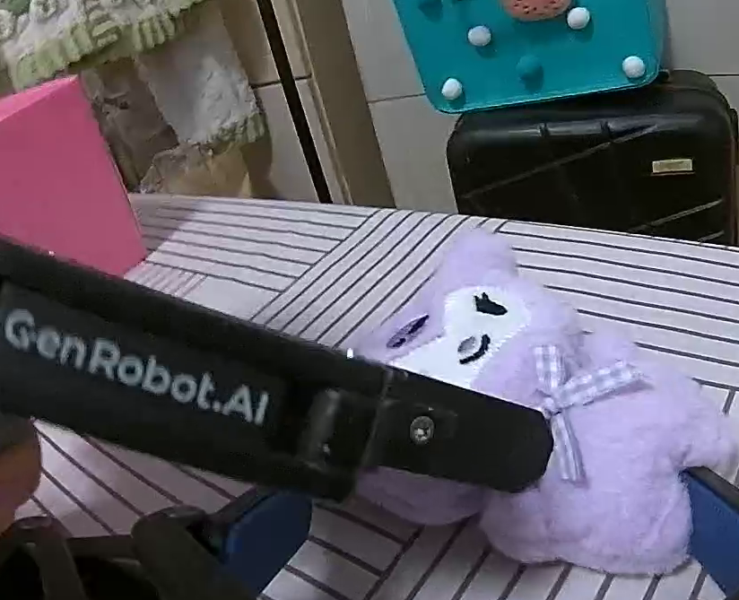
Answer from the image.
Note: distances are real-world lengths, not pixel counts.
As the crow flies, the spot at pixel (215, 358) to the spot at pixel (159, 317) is 0.4 inches.
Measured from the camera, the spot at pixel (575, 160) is 29.0 inches away.
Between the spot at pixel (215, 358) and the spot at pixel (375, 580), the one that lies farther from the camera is the spot at pixel (375, 580).
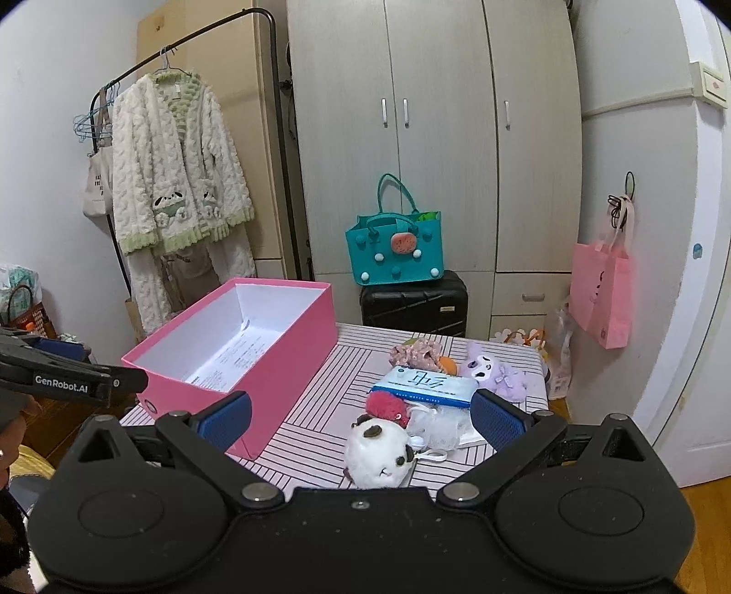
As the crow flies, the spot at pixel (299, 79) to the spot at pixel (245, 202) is 20.0 inches.
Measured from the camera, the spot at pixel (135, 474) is 2.1 inches away.
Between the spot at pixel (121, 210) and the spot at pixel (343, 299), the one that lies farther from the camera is the spot at pixel (343, 299).
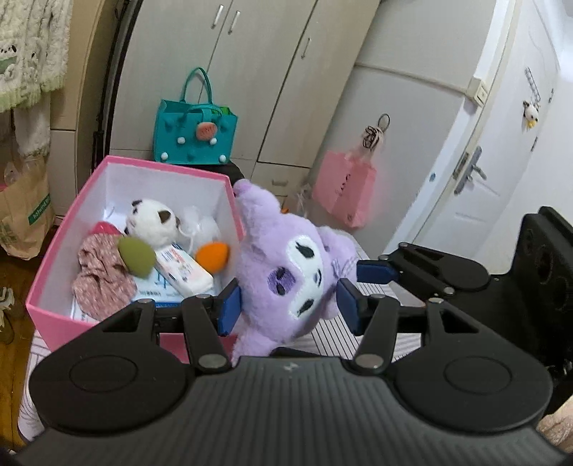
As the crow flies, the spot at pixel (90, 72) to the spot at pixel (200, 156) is 25.6 inches.
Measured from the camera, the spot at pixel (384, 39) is 41.1 inches away.
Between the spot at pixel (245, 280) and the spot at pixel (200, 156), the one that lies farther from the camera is the spot at pixel (200, 156).
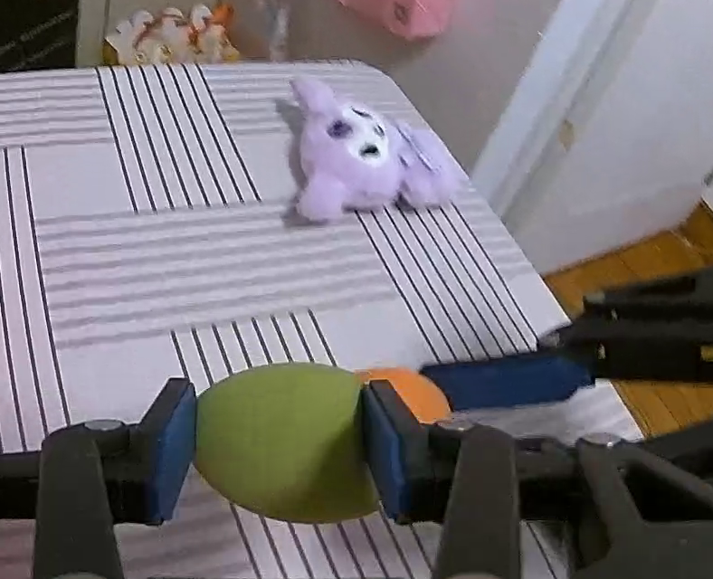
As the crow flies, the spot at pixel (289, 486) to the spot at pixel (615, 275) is 59.7 inches.
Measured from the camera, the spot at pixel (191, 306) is 12.4 inches away.
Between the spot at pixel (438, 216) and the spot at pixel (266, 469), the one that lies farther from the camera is the spot at pixel (438, 216).
